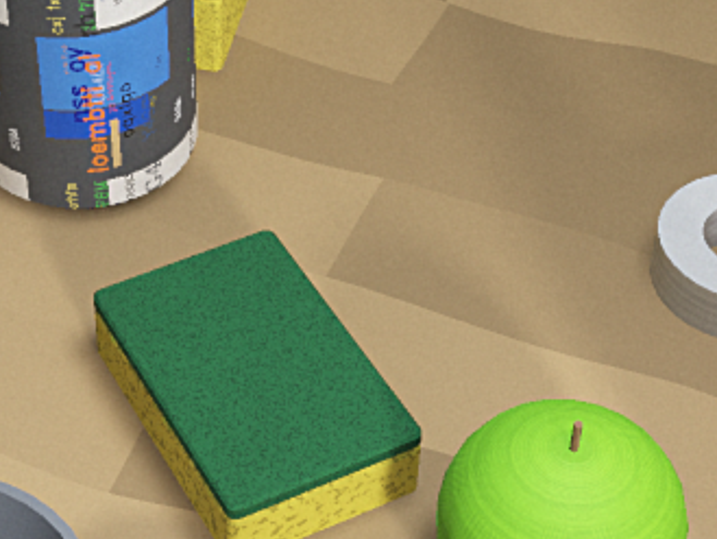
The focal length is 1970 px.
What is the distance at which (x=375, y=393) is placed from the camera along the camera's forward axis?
58.7 cm

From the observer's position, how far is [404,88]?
0.730m

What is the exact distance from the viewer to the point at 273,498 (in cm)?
55.9

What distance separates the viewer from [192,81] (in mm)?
675

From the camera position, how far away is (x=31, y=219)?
0.675 m

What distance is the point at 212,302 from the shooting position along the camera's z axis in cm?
61.1
